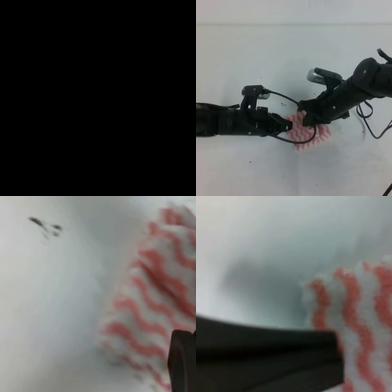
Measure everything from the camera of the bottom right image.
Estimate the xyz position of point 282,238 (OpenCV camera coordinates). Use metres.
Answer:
(-0.005, -0.026, 0.166)

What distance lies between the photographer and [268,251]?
0.17m

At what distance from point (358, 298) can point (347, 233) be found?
0.092ft

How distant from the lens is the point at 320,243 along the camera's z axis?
0.16 metres

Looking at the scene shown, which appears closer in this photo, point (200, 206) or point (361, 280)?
point (361, 280)

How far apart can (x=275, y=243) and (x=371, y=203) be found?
0.05 metres

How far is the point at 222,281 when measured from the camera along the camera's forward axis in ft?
0.62

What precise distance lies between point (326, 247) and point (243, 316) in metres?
0.06

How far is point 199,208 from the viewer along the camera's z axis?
7.56 inches

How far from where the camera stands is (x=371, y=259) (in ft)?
0.47

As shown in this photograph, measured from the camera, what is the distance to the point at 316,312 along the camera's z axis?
0.506 ft

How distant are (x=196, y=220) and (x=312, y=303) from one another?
84 mm

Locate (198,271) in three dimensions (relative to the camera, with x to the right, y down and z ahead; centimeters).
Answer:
(-5.3, -1.2, 19.7)

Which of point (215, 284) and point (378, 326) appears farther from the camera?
point (215, 284)

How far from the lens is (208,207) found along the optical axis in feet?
0.62

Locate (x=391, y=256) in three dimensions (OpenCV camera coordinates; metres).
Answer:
(0.039, -0.015, 0.139)

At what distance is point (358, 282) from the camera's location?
0.473 ft

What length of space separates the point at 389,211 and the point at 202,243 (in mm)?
103

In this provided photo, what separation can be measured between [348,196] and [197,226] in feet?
0.29

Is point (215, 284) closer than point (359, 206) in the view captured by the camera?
No

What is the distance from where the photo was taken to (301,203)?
15.9 centimetres
